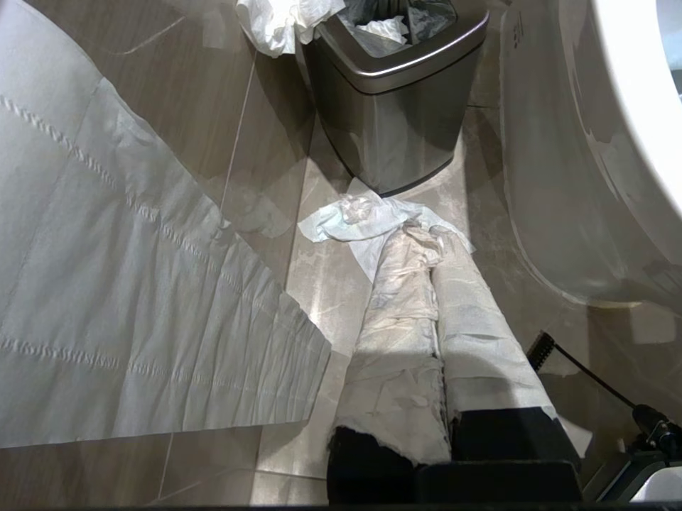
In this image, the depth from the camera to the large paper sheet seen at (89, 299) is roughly 146 mm.
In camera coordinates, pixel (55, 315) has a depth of 133 mm.
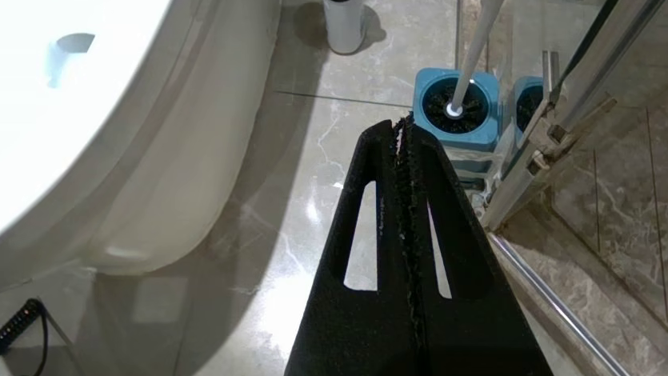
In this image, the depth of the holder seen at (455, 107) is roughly 600 mm.
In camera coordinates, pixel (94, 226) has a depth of 473 mm.
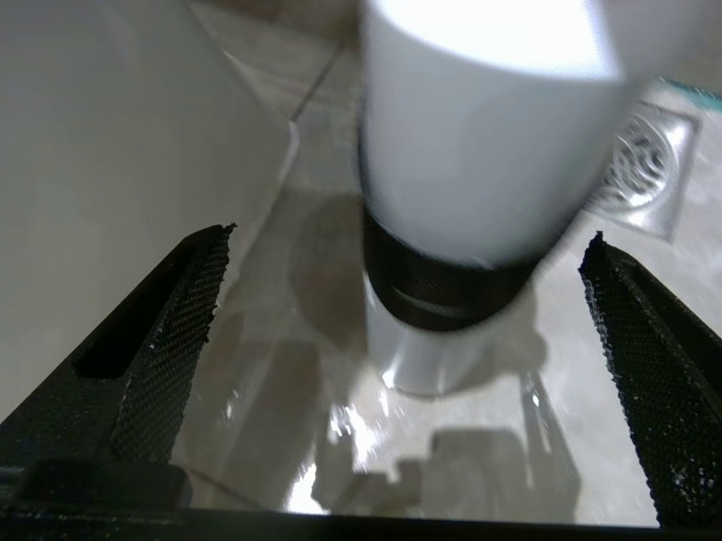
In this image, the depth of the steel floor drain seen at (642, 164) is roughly 307 mm.
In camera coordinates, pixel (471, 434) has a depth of 247 mm.
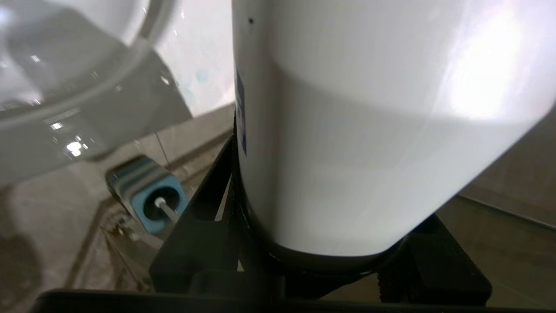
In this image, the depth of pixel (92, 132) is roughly 255 mm.
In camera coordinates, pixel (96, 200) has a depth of 620 mm.
